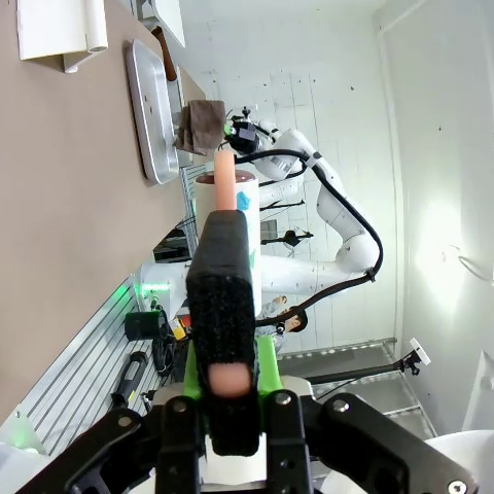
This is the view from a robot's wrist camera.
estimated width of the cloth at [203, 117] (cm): 11.1
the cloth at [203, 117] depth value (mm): 891
